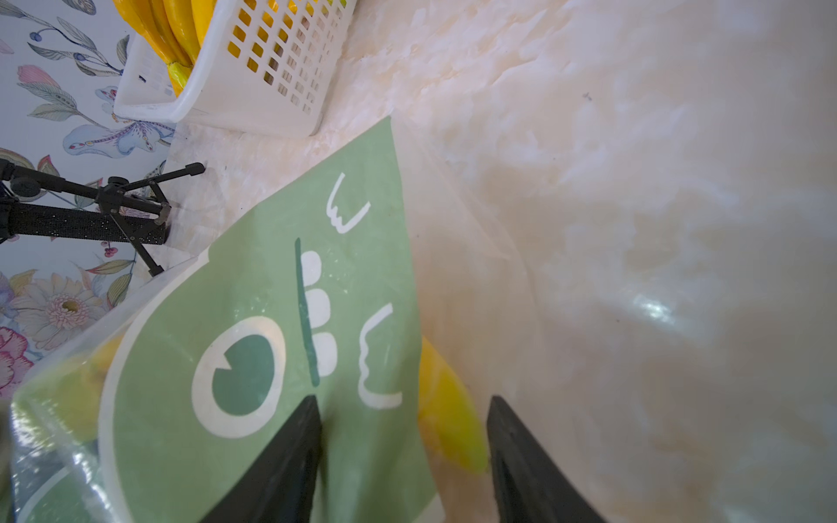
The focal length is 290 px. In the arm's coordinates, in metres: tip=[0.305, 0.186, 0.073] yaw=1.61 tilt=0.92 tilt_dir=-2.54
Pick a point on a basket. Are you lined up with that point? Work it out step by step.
Basket: pixel (257, 86)
Going straight down, the gripper lands at: (410, 417)
Offset right in the image ≈ -0.128 m
Offset up in the image ≈ 0.184 m
Image right, in the arm's axes = (cos(yaw), sin(yaw)) = (cos(1.61), sin(1.61)) = (-0.039, 0.999)
Image up, in the arm's axes = (-sin(yaw), cos(yaw)) = (-0.999, -0.039)
Move = offset right × image right + offset up × image up = -0.128 × (-0.039, 0.999) + 0.184 × (-0.999, -0.039) = (-0.179, -0.135) m
New position = tip + move = (0.305, 0.186) + (-0.179, -0.135) = (0.126, 0.051) m
Length of the move = √((-0.179)² + (-0.135)²) = 0.224 m
Lined up (within 0.02 m)? 0.224 ≥ 0.02, so no
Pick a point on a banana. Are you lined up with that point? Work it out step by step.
Banana: pixel (184, 37)
Going straight down, the gripper lands at: (410, 417)
Offset right in the image ≈ -0.283 m
Offset up in the image ≈ 0.313 m
Image right, in the arm's axes = (cos(yaw), sin(yaw)) = (cos(1.61), sin(1.61)) = (-0.039, 0.999)
Image up, in the arm's axes = (-sin(yaw), cos(yaw)) = (-0.999, -0.039)
Move = offset right × image right + offset up × image up = -0.283 × (-0.039, 0.999) + 0.313 × (-0.999, -0.039) = (-0.302, -0.295) m
New position = tip + move = (0.305, 0.186) + (-0.302, -0.295) = (0.003, -0.109) m
Length of the move = √((-0.302)² + (-0.295)²) = 0.422 m
Lined up (within 0.02 m)? 0.422 ≥ 0.02, so no
